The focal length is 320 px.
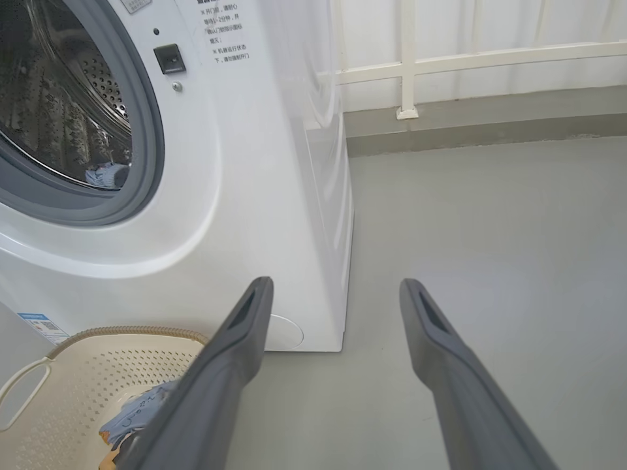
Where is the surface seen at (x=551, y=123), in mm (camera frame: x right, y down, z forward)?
(698, -327, 891)

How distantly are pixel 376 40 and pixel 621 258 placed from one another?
827 millimetres

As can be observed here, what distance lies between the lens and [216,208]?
35.2cm

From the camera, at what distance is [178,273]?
0.432 metres

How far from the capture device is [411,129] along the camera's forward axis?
0.968 m

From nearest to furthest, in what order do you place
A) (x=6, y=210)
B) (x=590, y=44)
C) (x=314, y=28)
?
(x=314, y=28)
(x=6, y=210)
(x=590, y=44)

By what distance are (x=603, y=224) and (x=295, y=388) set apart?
70.2cm

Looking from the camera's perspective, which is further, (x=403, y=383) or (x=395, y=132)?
(x=395, y=132)

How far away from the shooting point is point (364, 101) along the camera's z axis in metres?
1.081

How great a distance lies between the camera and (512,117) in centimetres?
92.3

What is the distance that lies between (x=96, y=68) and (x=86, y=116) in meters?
0.100

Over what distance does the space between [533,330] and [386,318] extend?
9.30 inches

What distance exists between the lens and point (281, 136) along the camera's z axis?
28.8 cm

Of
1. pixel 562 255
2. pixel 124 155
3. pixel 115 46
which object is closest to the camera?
pixel 115 46

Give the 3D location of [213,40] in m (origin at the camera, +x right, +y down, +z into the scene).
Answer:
(-0.076, -0.149, 0.244)

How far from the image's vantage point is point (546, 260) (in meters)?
0.594

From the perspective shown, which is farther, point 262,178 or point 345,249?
point 345,249

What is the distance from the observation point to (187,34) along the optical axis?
257 mm

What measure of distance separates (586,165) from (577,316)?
0.526 meters

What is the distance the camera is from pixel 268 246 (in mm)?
380

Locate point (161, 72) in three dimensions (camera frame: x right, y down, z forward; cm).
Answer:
(-13.4, -14.5, 28.4)

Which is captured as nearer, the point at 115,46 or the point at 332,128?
the point at 115,46

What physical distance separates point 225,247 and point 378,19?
34.14 inches
